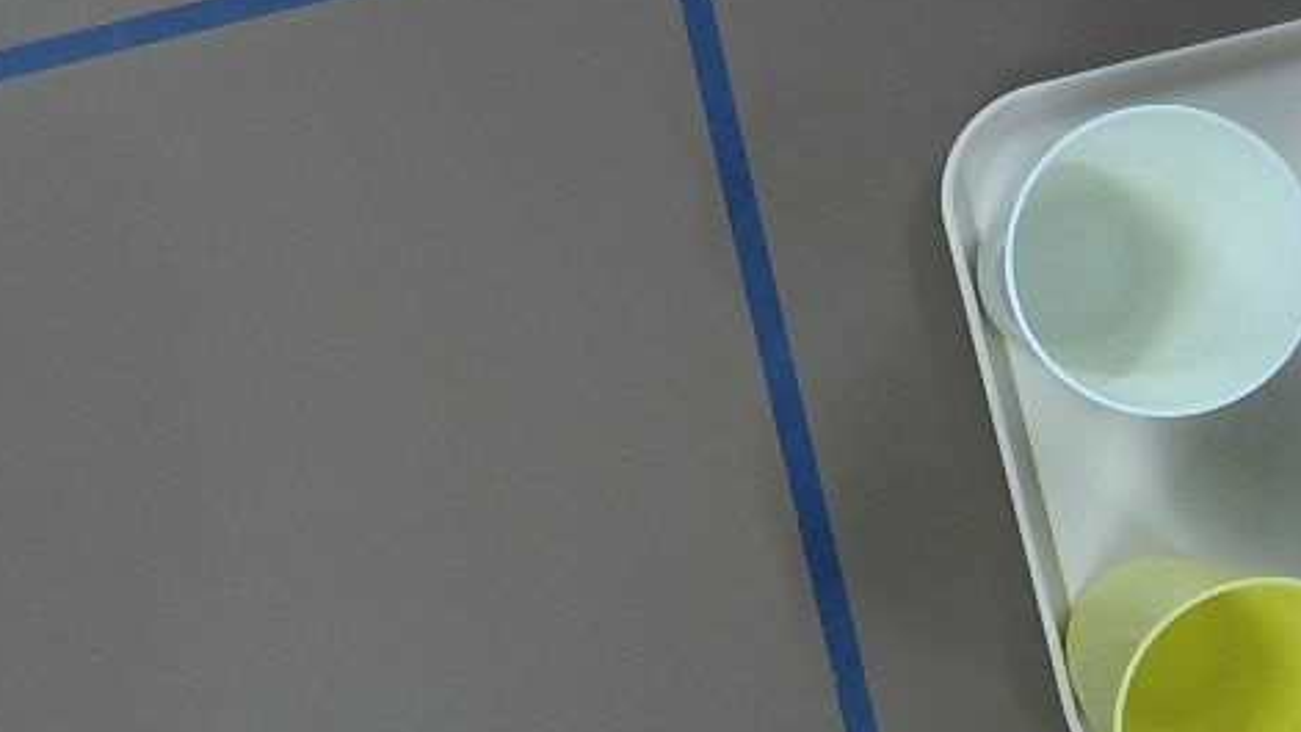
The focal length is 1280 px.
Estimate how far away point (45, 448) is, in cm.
42.5
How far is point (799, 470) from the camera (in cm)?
40.6
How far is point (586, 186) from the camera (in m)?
0.412
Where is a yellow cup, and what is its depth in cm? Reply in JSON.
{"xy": [1274, 727], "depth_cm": 36.2}
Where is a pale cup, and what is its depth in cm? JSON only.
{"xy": [1164, 258], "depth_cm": 39.6}
